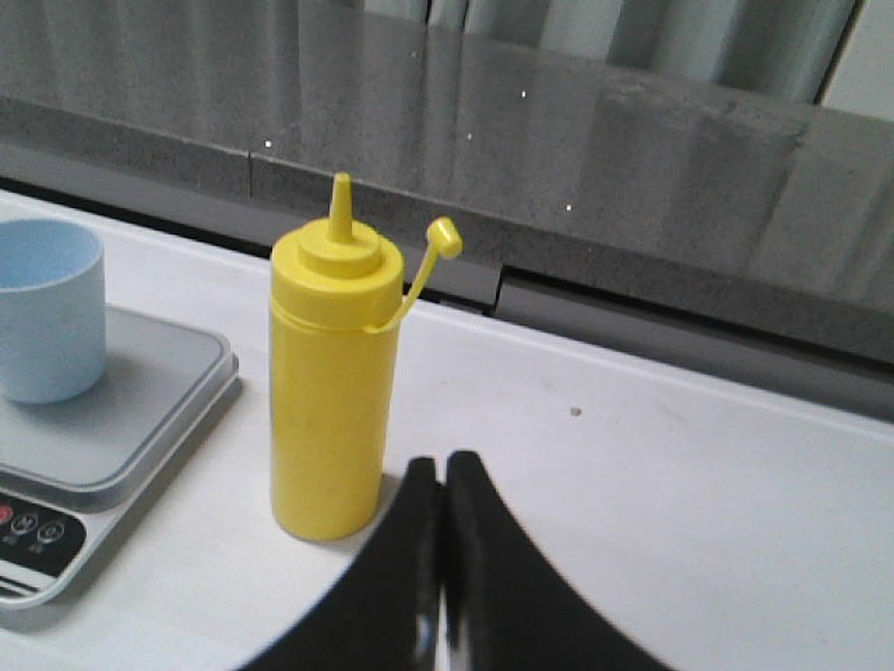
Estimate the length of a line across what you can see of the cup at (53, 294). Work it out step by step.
True span ≈ 10.2 cm
Edge pixels: (53, 220), (53, 401)
Span in pixels = 401 - 220 = 181 px
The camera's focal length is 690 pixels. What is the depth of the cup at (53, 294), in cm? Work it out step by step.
Depth = focal length · true span / span in pixels = 690 · 10.2 / 181 = 38.9 cm
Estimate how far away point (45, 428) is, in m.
0.38
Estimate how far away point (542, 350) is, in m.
0.57
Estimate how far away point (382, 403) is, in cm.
34.3
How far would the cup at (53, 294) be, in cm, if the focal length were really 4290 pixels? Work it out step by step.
Depth = focal length · true span / span in pixels = 4290 · 10.2 / 181 = 241.8 cm
